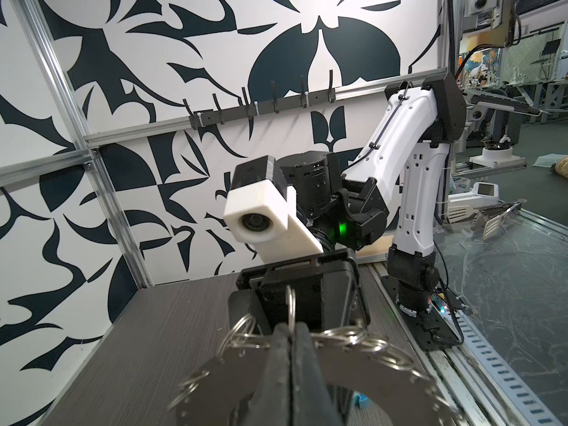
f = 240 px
The surface at (230,169): how much farther than the surface at (328,67) (mm)?
Answer: 95 mm
Which has the larger distance to the camera, the surface at (72,337) or the surface at (59,409)?
Answer: the surface at (72,337)
Looking at this photo, is the surface at (553,410) or the surface at (455,32) farther from where the picture was taken?
Answer: the surface at (455,32)
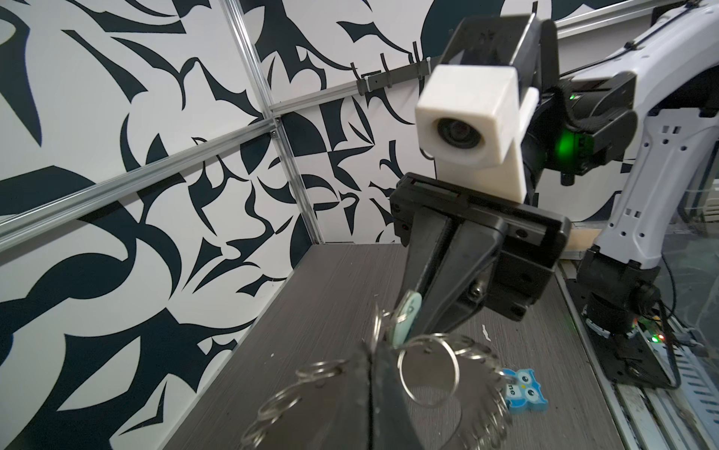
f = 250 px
The surface at (375,175): how much farther than the surface at (87,12) (mm)?
Answer: 373 mm
Which has the larger distance to the camera, the surface at (78,74) or the surface at (157,247)?
Answer: the surface at (157,247)
Looking at this photo, is the surface at (181,74) or the surface at (96,256) farther from where the picture was taken?
Answer: the surface at (181,74)
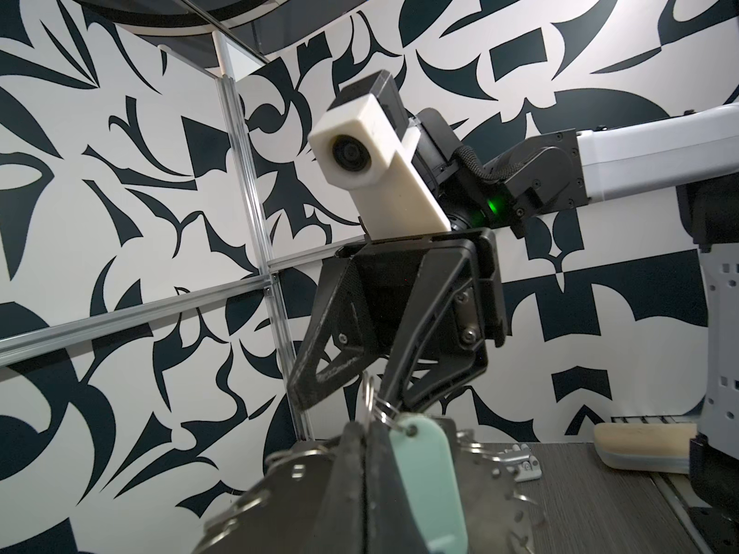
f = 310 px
The surface at (190,276): how much farther than the surface at (114,261) (mm)?
Answer: 131 mm
Which has the larger distance to the camera, the surface at (239,255) or the surface at (186,359)?
Answer: the surface at (239,255)
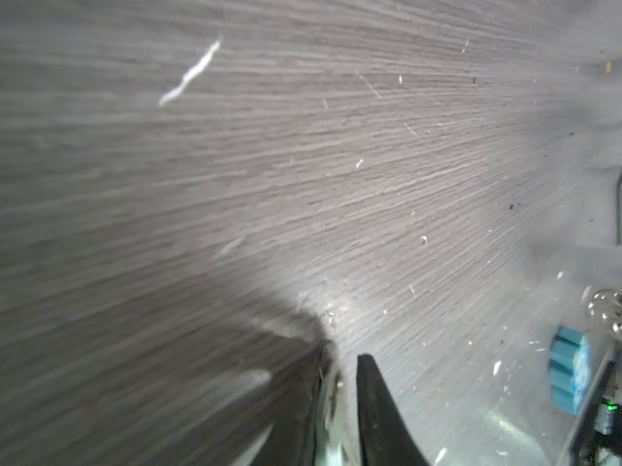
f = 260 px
Which has the larger distance to the camera, the surface at (263,385) or the surface at (514,370)?
Answer: the surface at (514,370)
